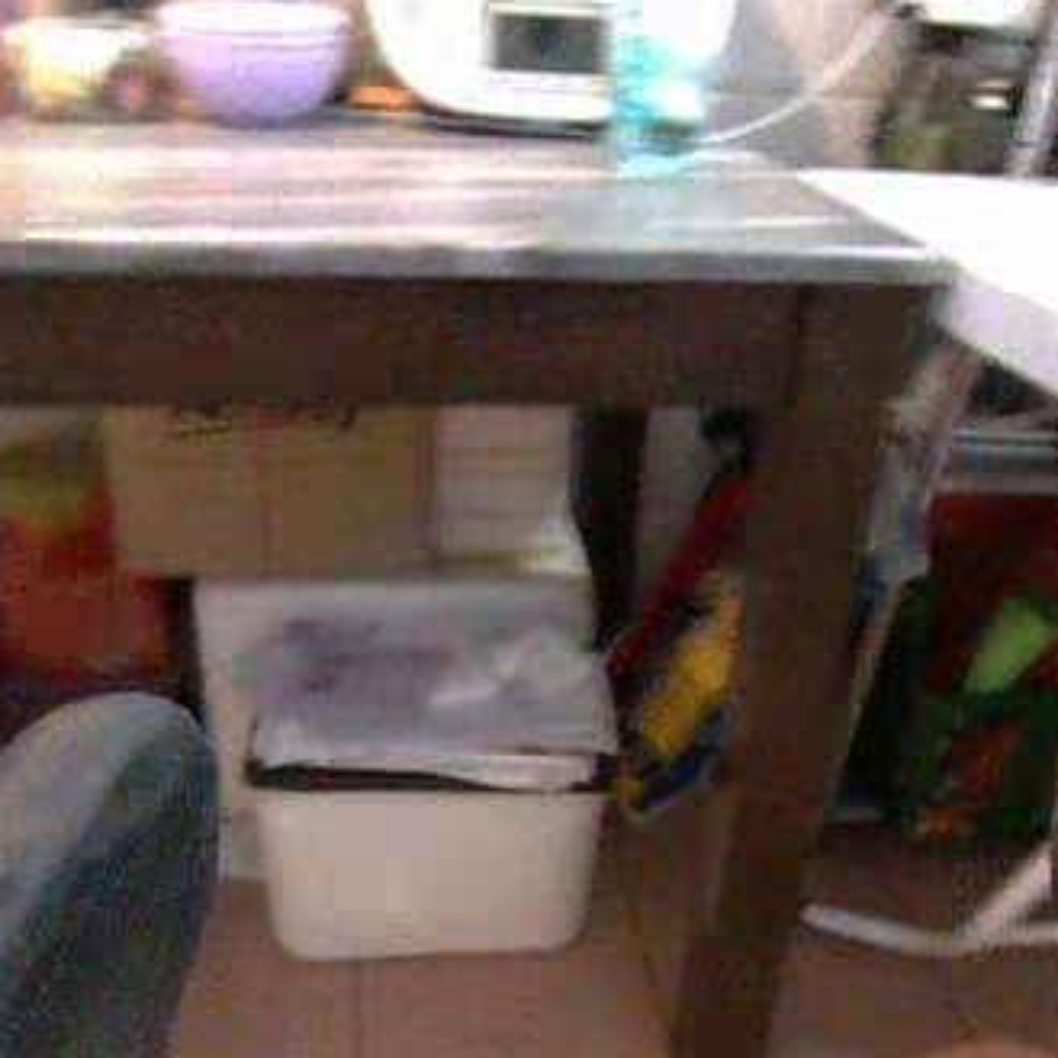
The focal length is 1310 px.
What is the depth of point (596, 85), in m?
1.003
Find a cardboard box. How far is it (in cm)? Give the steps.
Pixel: (236, 477)
Opposite edges: (114, 492), (432, 492)
Span in the image = 432 - 114 = 318 px
Physical span ~ 28.9 cm
Distance = focal length * physical span / span in the image = 1310 * 28.9 / 318 = 119.1 cm
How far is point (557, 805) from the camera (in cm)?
112.2
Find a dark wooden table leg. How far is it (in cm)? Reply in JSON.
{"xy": [821, 445], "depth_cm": 79.5}
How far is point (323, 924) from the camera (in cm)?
118.4
